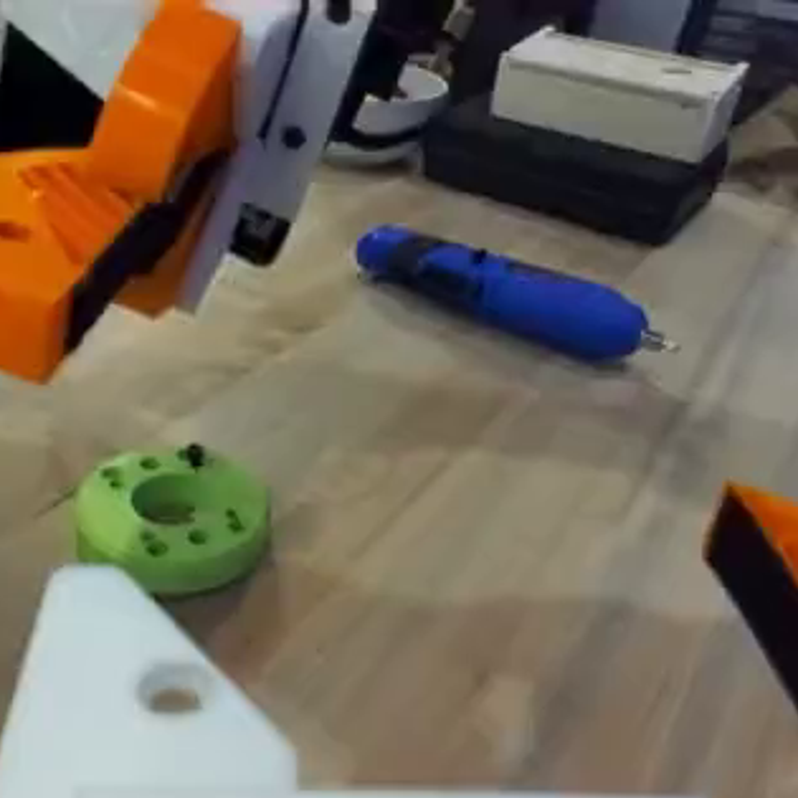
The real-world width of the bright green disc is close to 84 mm.
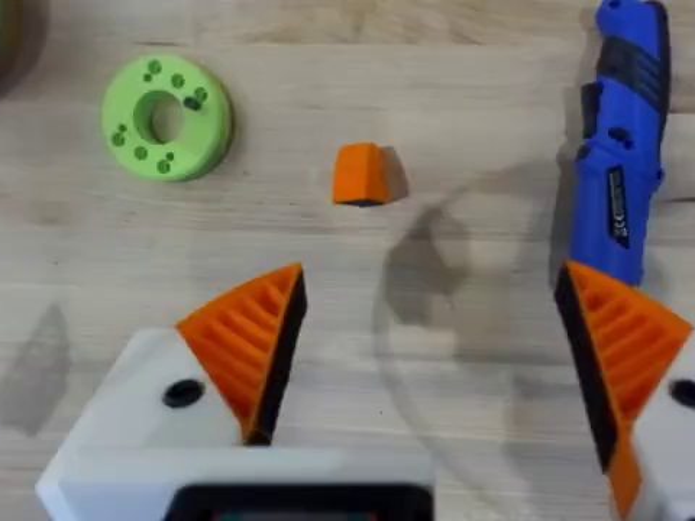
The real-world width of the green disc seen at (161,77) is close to 90 mm.
